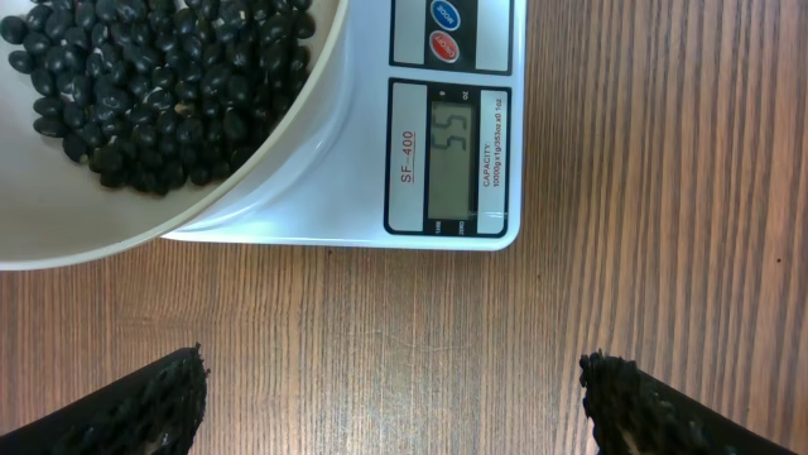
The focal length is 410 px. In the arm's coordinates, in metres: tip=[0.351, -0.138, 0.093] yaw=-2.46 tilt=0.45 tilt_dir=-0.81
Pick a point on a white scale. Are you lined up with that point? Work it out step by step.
White scale: pixel (399, 177)
Spot straight below the gripper: (410, 297)
Offset right in the image: about -0.005 m
Offset up in the image: about 0.056 m
Image right, in the arm's axes = (cos(yaw), sin(yaw)) = (cos(-2.46), sin(-2.46)) = (-0.777, -0.630)
Image up, in the arm's axes = (-sin(yaw), cos(yaw)) = (0.630, -0.777)
Move = offset right * image right + offset up * image up = -0.005 * (-0.777, -0.630) + 0.056 * (0.630, -0.777) = (0.039, -0.040) m
Goal = tip + move = (0.351, -0.138) + (0.039, -0.040) = (0.390, -0.178) m
Length of the move = sqrt(0.039^2 + (-0.040)^2) = 0.056 m
Lined up (within 0.02 m)? 0.056 >= 0.02, so no
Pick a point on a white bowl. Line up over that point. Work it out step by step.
White bowl: pixel (71, 221)
Spot straight below the gripper: (410, 297)
Offset right in the image: about -0.110 m
Offset up in the image: about 0.035 m
Image right, in the arm's axes = (cos(yaw), sin(yaw)) = (cos(-2.46), sin(-2.46)) = (-0.777, -0.630)
Image up, in the arm's axes = (-sin(yaw), cos(yaw)) = (0.630, -0.777)
Move = offset right * image right + offset up * image up = -0.110 * (-0.777, -0.630) + 0.035 * (0.630, -0.777) = (0.108, 0.042) m
Goal = tip + move = (0.351, -0.138) + (0.108, 0.042) = (0.459, -0.096) m
Length of the move = sqrt(0.108^2 + 0.042^2) = 0.116 m
Lined up to begin with (within 0.02 m)? 0.116 >= 0.02, so no
